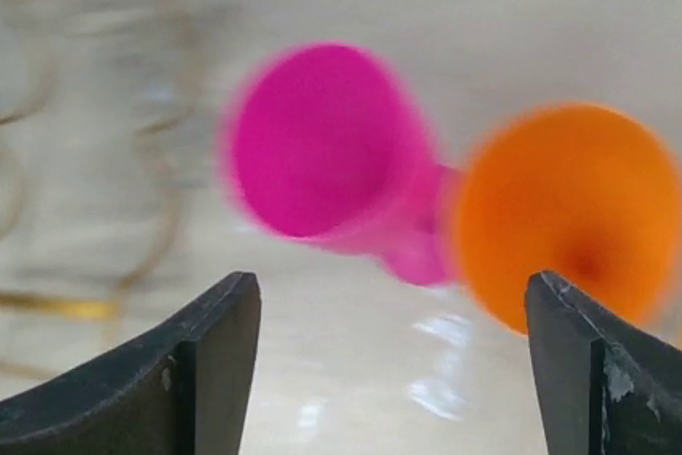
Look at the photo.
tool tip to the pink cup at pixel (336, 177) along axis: 0.133 m
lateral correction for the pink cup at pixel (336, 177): left
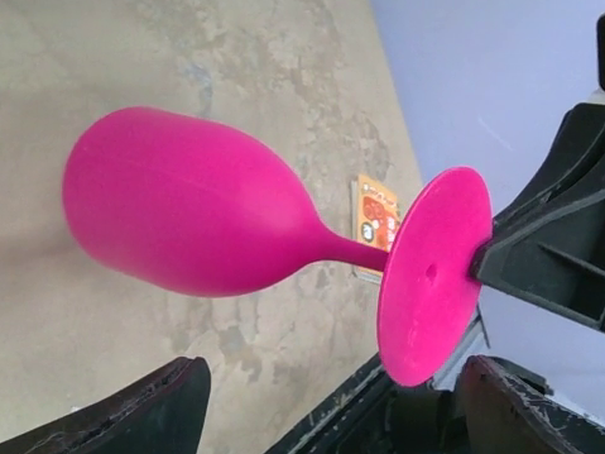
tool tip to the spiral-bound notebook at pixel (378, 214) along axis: 0.365 m
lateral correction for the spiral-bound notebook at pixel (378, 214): right
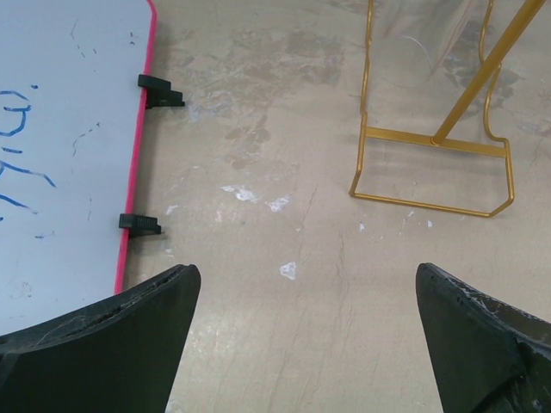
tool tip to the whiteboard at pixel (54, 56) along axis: 0.228 m
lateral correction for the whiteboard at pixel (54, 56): left
